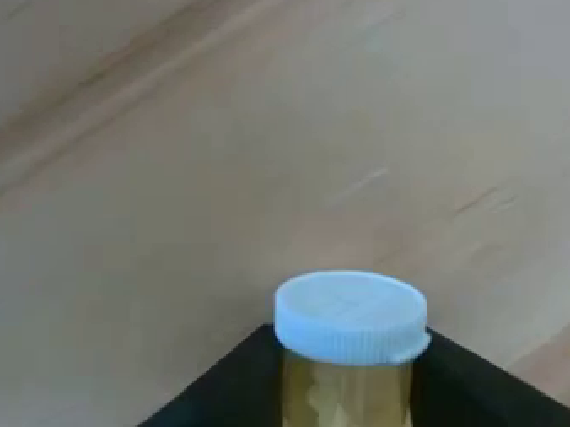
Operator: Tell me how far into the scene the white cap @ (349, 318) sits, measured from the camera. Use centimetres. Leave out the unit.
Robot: 9.1
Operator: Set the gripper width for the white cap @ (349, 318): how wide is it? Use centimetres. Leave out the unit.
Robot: 2.6
